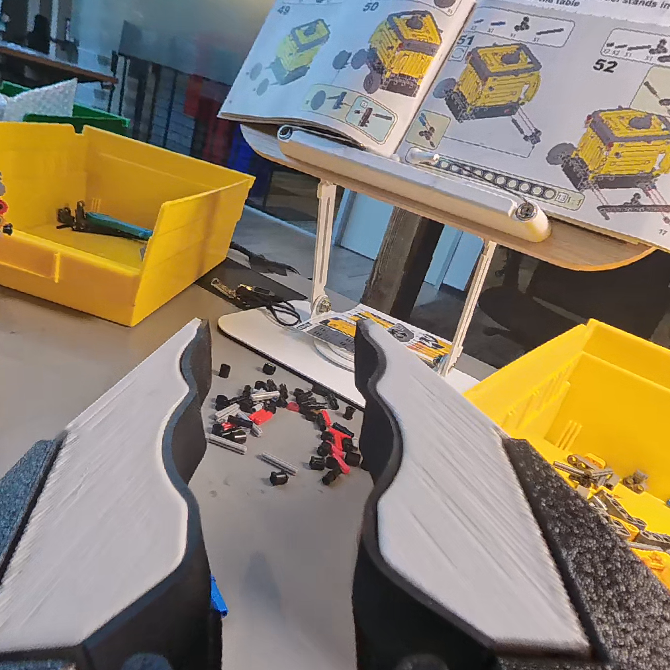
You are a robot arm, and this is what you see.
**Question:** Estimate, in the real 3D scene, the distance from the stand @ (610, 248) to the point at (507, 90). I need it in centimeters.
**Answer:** 12.7 centimeters

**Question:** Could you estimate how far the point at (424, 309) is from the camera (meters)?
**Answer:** 3.356 meters

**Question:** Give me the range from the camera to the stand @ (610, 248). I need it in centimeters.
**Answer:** 34.3 centimeters

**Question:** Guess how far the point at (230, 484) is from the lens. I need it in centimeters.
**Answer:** 27.4 centimeters

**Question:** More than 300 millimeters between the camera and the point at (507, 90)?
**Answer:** yes

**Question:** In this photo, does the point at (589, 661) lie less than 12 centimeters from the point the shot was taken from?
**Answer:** yes

